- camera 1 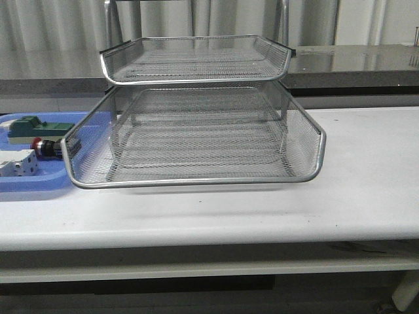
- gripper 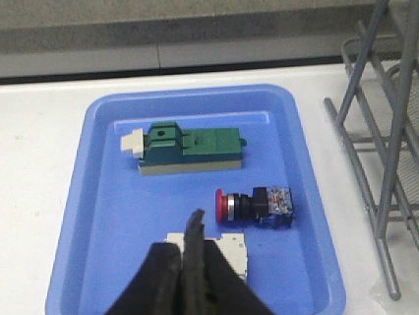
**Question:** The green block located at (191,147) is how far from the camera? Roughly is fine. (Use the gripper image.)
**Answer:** ~54 centimetres

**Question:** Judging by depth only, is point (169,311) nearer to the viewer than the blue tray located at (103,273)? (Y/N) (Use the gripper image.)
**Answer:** Y

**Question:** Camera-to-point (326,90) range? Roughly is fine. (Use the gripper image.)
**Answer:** ~65 centimetres

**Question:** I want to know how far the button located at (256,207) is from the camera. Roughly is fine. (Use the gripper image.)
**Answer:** ~48 centimetres

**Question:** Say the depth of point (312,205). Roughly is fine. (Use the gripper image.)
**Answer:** ~48 centimetres

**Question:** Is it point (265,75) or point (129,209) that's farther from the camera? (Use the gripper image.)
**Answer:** point (265,75)

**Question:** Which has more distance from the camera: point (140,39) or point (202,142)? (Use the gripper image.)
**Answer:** point (140,39)

